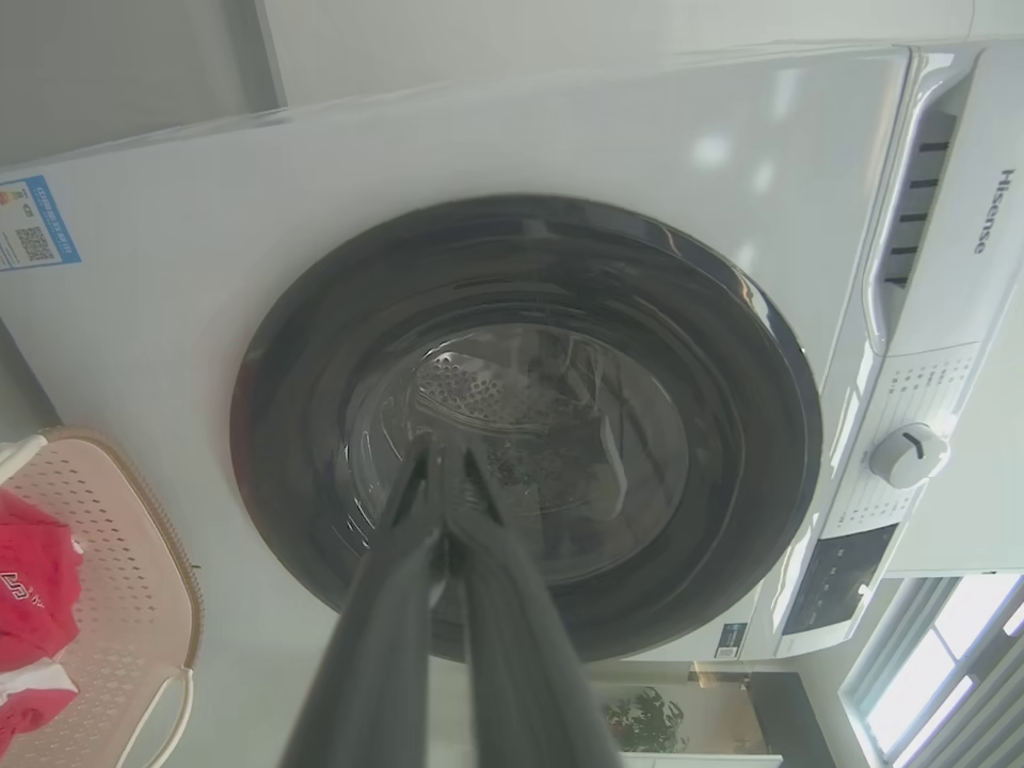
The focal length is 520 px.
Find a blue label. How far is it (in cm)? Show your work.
Location: (11, 221)
Edge pixels: (0, 182), (14, 269)
Span in pixels = sqrt((14 - 0)^2 + (269 - 182)^2) = 88 px
Real span ≈ 7.2 cm
Distance from the camera = focal length * real span / span in pixels = 520 * 7.2 / 88 = 42.5 cm
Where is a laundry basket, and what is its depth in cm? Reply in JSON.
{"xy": [129, 533], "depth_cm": 51.7}
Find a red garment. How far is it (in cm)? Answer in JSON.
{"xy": [4, 565], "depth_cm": 42.4}
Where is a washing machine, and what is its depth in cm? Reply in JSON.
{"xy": [177, 310], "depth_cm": 43.6}
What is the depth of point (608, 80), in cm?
31.2
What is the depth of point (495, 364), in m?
0.46
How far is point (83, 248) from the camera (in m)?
0.42
